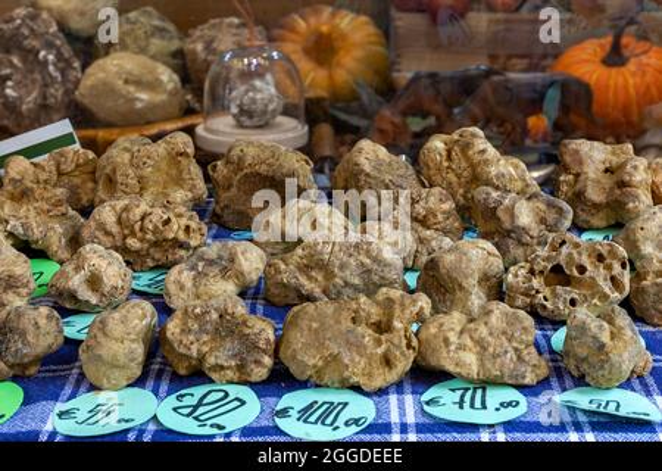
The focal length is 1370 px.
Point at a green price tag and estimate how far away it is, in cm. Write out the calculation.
Pixel: (209, 409)
Endpoints: (156, 415), (259, 404)
Apparent span = sqrt((259 - 156)^2 + (415 - 404)^2) = 104 px
True span ≈ 4.5 cm
Depth = focal length * true span / apparent span = 1370 * 4.5 / 104 = 59.3 cm
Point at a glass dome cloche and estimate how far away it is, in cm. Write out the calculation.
Pixel: (253, 100)
Endpoints: (196, 130), (300, 81)
Apparent span = sqrt((300 - 196)^2 + (130 - 81)^2) = 115 px
True span ≈ 8.3 cm
Depth = focal length * true span / apparent span = 1370 * 8.3 / 115 = 98.9 cm
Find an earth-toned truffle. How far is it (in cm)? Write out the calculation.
Pixel: (353, 340)
Endpoints: (280, 355), (428, 315)
Apparent span = sqrt((428 - 280)^2 + (355 - 315)^2) = 153 px
True span ≈ 6.9 cm
Depth = focal length * true span / apparent span = 1370 * 6.9 / 153 = 61.8 cm
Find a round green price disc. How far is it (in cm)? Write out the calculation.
Pixel: (105, 412)
Endpoints: (53, 421), (156, 402)
Apparent span = sqrt((156 - 53)^2 + (421 - 402)^2) = 105 px
True span ≈ 4.5 cm
Depth = focal length * true span / apparent span = 1370 * 4.5 / 105 = 58.7 cm
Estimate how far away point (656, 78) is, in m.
0.996
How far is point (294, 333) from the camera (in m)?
0.622
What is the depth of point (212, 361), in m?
0.617
